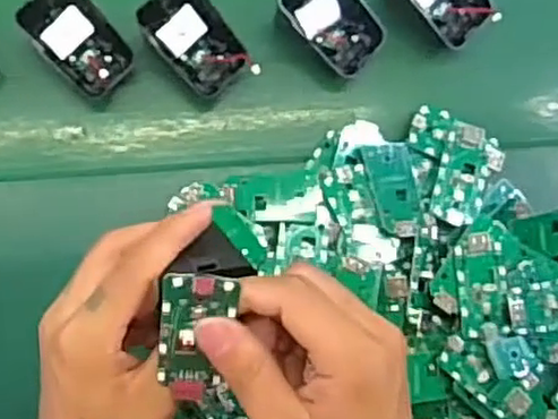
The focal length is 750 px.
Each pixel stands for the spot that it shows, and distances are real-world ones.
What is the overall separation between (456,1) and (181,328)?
314 mm

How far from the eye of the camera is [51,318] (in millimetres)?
328

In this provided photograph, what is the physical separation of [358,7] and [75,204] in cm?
21.9

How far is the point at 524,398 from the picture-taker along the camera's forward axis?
1.545 ft

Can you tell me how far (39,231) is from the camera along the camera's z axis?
0.46 metres

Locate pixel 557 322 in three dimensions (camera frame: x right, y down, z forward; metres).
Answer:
(0.174, 0.072, 0.481)

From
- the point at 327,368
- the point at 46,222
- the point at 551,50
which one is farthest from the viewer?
the point at 551,50

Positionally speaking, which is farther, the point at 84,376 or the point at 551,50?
the point at 551,50

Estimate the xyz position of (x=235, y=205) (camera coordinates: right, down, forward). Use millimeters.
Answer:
(-27, -2, 466)

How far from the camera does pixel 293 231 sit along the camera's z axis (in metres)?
0.47

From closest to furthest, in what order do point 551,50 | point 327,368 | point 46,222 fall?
point 327,368 < point 46,222 < point 551,50

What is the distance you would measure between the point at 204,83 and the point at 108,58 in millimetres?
63

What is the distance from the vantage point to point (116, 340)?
31.3 centimetres

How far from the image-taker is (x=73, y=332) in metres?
0.31

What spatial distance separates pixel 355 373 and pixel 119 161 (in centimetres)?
24.7

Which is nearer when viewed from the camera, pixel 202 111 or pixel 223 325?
pixel 223 325

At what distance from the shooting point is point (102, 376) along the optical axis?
1.026ft

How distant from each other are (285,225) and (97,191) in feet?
0.40

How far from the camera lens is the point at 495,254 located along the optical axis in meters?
0.47

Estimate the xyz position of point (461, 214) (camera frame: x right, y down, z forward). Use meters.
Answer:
(0.113, 0.004, 0.481)

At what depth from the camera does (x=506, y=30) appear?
67.9 cm

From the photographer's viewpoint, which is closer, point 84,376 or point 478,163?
point 84,376

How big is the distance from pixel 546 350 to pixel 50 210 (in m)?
0.32
